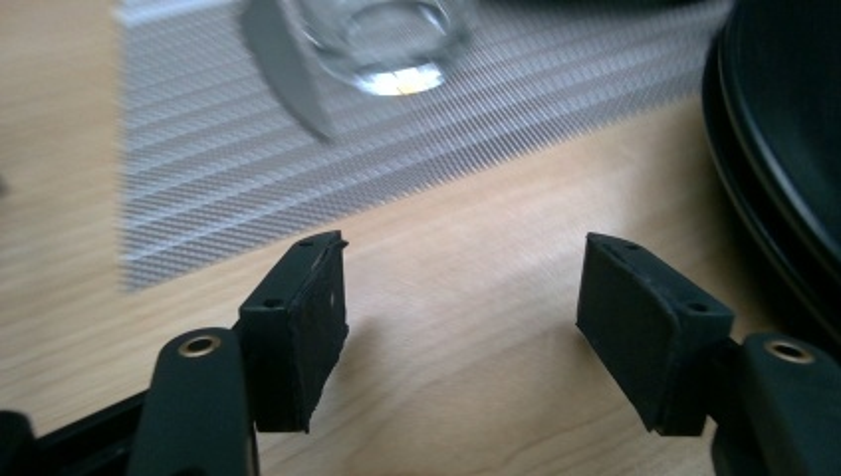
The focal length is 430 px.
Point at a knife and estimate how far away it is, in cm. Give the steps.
Location: (266, 32)
Opposite edges: (267, 79), (303, 64)
Apparent size = √((303 - 267)² + (79 - 64)²) = 39 px
Actual size ≈ 1.6 cm
Depth = focal length · actual size / apparent size = 430 · 1.6 / 39 = 17.6 cm
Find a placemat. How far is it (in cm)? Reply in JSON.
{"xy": [235, 181], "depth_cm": 14.1}
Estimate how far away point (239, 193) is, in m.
0.138
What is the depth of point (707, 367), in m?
0.064
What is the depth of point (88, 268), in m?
0.126
